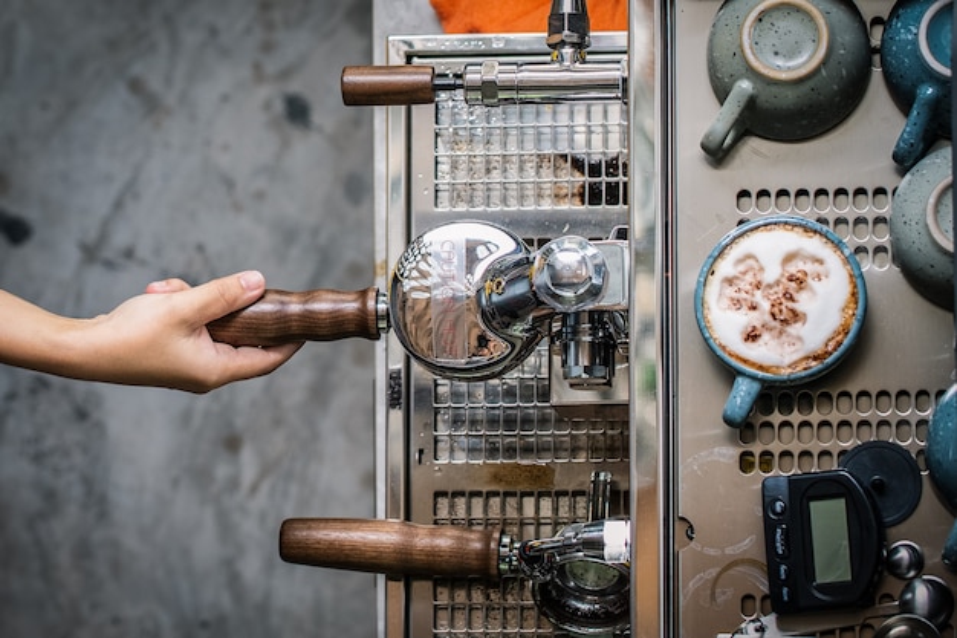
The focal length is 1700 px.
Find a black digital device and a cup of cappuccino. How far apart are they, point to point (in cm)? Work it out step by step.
Black digital device: at (821, 542), depth ≈ 92.2 cm
Cup of cappuccino: at (778, 305), depth ≈ 93.7 cm
Offset in the image plane ≈ 13.0 cm
Depth offset = 93.7 − 92.2 = 1.5 cm
Distance = √(offset in the image plane² + depth offset²) = √(13.0² + 1.5²) = 13.1 cm
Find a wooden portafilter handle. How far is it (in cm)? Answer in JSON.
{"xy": [390, 546], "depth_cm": 103.3}
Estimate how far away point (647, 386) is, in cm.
91.9
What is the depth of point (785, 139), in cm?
96.8
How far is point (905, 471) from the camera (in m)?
0.940
